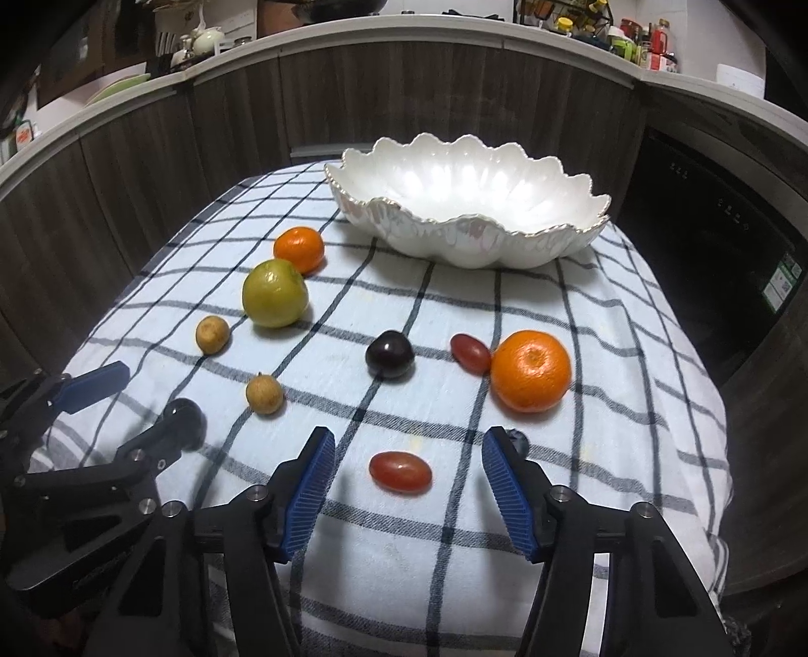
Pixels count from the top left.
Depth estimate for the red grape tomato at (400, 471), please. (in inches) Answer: 5.3
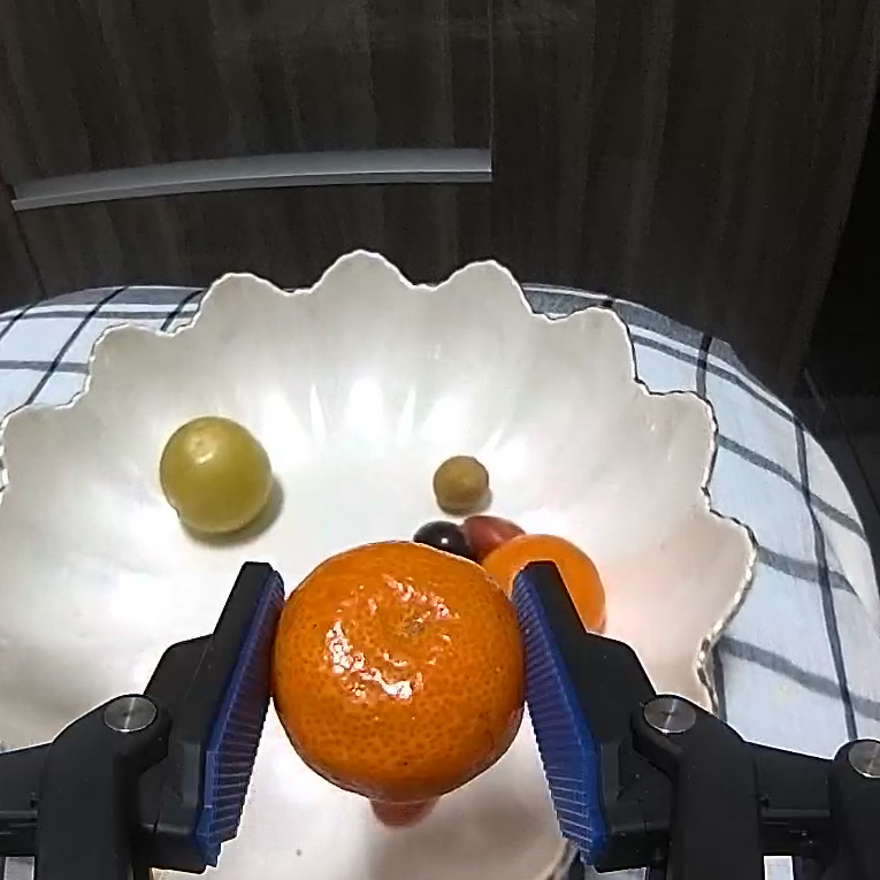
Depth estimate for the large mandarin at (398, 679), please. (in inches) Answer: 3.6
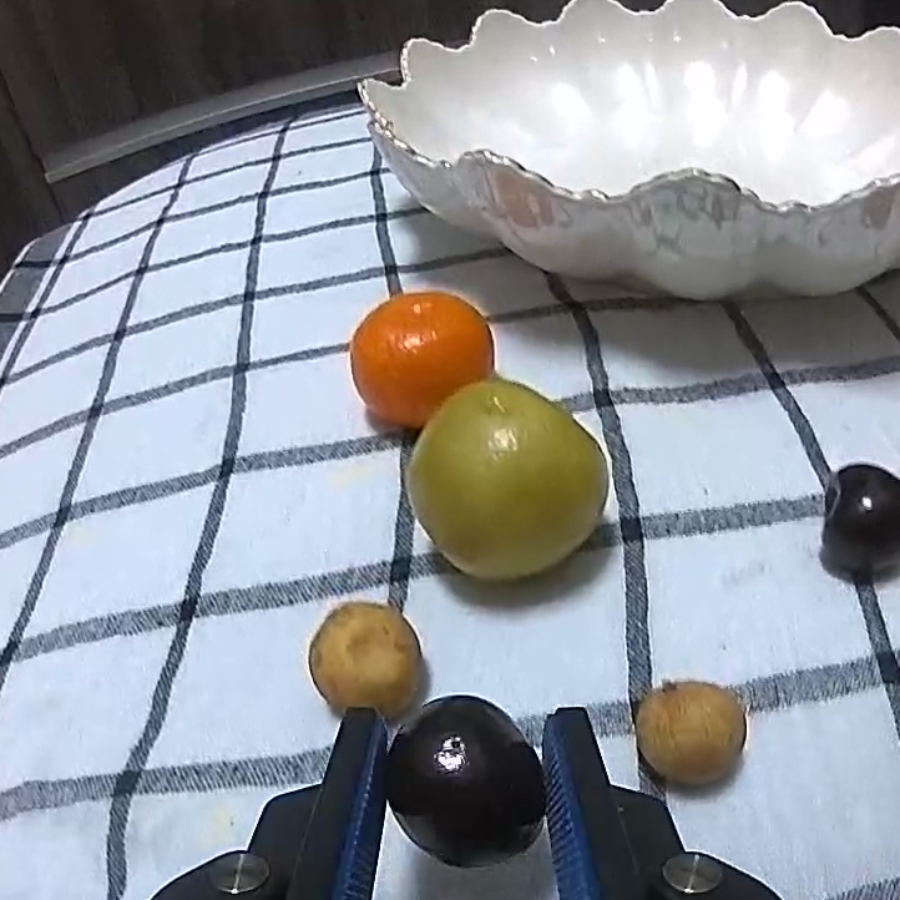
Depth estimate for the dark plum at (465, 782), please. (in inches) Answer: 4.4
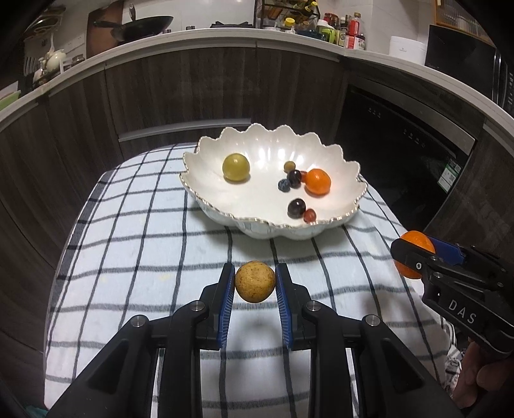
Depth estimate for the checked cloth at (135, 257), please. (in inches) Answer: 8.9
